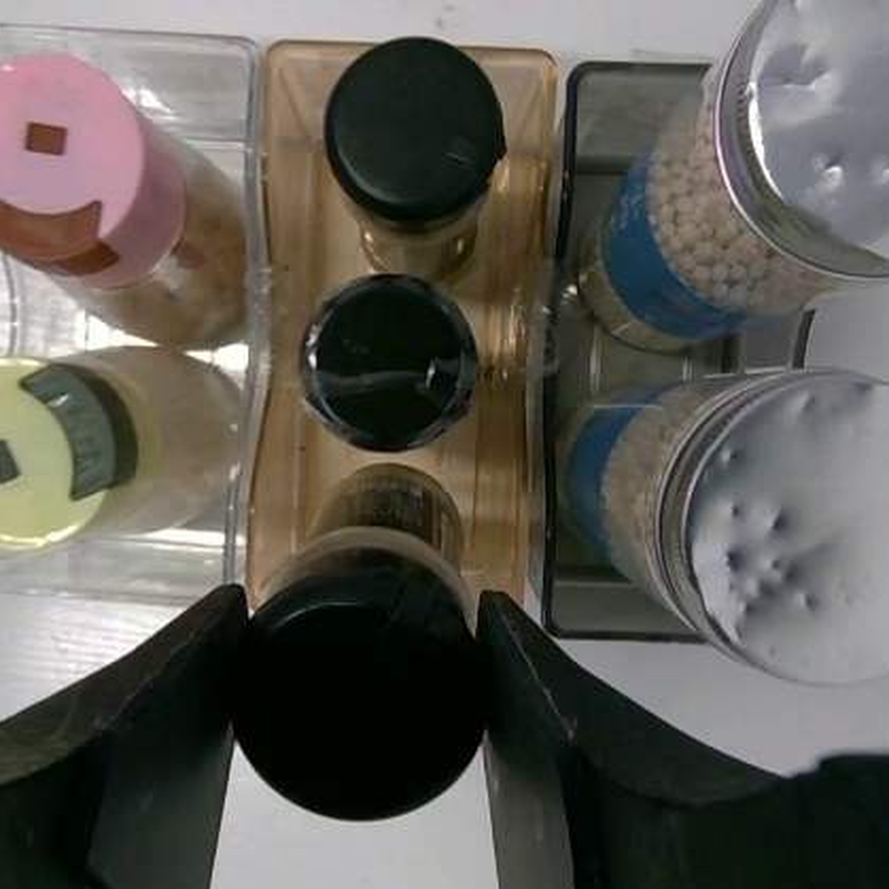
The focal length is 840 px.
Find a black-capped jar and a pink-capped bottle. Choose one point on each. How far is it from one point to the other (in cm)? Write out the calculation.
Black-capped jar: pixel (412, 111), depth: about 18.5 cm
Pink-capped bottle: pixel (64, 179), depth: about 18.5 cm
Gap across the image: about 7.9 cm
Depth gap = 18.5 - 18.5 = 0.0 cm
Straight-line distance = sqrt(gap across the image^2 + depth gap^2) = sqrt(7.9^2 + 0.0^2) = 7.9 cm
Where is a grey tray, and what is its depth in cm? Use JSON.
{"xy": [620, 105], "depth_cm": 23.3}
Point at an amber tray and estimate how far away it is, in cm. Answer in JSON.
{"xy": [480, 461], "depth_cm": 29.5}
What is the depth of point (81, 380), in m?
0.193
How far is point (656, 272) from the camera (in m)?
0.208
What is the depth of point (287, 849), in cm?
31.3
